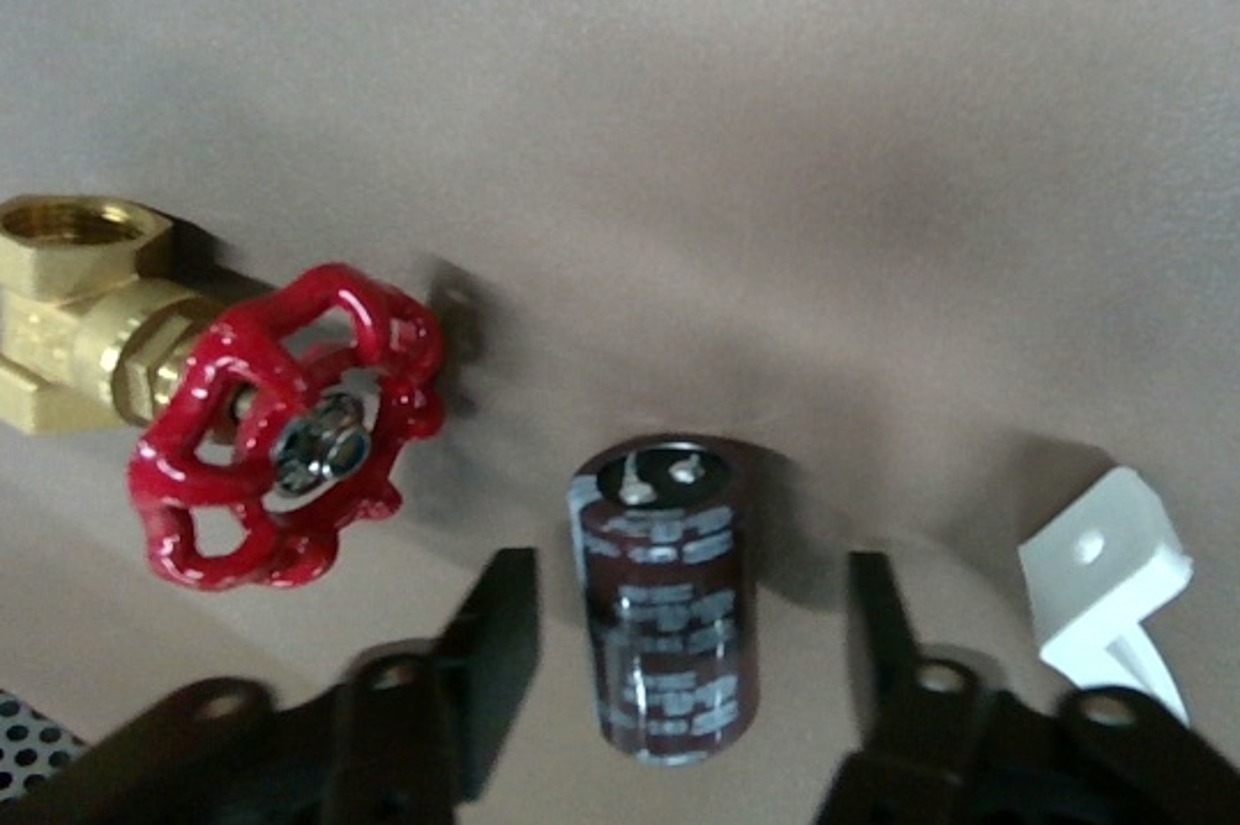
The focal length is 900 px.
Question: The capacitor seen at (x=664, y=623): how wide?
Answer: 2.7 centimeters.

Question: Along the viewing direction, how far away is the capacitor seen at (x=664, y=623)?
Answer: 13.7 centimeters.

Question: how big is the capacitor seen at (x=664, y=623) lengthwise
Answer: 5.3 centimeters.

